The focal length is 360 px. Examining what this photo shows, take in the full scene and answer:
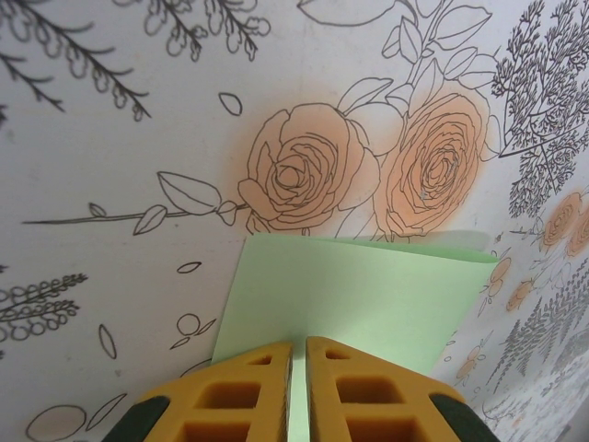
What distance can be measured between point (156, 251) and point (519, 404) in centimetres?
34.1

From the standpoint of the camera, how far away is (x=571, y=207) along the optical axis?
0.525 feet

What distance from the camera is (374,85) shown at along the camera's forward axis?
7.1 centimetres

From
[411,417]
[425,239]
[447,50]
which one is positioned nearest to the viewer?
[411,417]

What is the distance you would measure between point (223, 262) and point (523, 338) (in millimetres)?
213

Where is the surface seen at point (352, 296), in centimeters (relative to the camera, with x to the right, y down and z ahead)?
(1.6, 2.0, 9.4)

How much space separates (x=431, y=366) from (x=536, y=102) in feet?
0.329

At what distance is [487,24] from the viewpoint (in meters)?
0.081

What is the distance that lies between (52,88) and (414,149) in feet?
0.236

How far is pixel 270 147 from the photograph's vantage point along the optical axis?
0.065 metres

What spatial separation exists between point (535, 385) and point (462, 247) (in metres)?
0.255

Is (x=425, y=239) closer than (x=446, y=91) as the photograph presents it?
No

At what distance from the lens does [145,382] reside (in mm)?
73

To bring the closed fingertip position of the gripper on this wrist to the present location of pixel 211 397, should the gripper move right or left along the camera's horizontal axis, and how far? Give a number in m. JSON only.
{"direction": "left", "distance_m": 0.017}

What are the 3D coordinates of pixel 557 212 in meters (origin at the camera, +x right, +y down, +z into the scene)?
(0.113, -0.004, 0.153)

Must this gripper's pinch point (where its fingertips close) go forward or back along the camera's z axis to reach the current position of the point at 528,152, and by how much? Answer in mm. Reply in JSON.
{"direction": "forward", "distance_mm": 23}

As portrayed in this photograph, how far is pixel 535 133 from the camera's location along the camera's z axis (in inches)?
4.47

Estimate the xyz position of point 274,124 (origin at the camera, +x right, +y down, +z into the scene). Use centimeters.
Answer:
(-0.3, -1.7, 6.3)

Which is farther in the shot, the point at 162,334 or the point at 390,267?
the point at 390,267

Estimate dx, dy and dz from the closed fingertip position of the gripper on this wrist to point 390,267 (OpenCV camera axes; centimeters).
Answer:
(2.5, -2.3, 0.3)

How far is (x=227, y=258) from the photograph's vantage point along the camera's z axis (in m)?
0.070

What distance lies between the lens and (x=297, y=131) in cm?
6.6

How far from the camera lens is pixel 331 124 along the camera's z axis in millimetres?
70

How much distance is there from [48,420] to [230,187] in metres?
0.053

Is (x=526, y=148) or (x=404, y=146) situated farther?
(x=526, y=148)

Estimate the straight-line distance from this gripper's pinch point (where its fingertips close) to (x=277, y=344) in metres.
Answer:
0.011

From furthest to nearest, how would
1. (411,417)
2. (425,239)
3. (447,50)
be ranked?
(425,239) > (447,50) > (411,417)
